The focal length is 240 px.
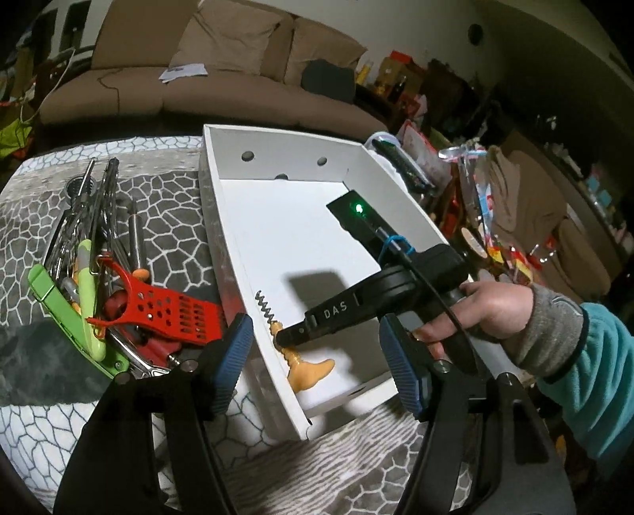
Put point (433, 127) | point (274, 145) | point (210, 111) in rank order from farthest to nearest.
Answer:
point (433, 127), point (210, 111), point (274, 145)

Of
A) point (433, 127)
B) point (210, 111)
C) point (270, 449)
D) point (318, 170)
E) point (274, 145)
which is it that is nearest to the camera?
point (270, 449)

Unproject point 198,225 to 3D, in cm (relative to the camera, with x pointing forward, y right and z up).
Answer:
(31.0, -16.2, 4.2)

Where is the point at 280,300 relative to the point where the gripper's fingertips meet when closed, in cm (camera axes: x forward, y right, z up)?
(15.6, -4.1, -1.9)

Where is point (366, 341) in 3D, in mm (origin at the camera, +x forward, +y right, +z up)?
(296, 65, -109)

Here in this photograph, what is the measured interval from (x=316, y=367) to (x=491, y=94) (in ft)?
11.515

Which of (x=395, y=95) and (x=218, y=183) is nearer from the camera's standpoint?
(x=218, y=183)

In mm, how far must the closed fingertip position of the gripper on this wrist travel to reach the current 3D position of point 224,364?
60

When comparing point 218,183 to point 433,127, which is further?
point 433,127

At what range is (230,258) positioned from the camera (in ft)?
0.587

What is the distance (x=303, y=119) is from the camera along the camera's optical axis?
101.6 cm

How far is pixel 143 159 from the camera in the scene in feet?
1.131

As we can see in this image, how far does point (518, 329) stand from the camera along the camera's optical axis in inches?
6.04

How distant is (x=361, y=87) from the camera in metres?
1.429

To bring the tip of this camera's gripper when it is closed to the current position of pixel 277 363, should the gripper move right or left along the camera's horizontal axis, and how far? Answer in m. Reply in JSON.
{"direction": "left", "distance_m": 0.024}

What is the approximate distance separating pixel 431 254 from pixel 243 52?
1.422m

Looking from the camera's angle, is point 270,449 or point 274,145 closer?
point 270,449

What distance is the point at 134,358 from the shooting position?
15.3cm

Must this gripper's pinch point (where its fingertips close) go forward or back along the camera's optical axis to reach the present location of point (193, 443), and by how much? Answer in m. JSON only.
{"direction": "back", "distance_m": 0.086}

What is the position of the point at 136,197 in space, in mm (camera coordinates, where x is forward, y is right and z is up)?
(289, -271, 88)

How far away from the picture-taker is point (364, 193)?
0.470 m

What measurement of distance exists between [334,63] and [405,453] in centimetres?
178.4

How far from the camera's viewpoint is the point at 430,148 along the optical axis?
1.568ft

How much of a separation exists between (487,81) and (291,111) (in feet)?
9.819

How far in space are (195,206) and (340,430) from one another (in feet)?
1.149

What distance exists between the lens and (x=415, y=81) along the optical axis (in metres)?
1.631
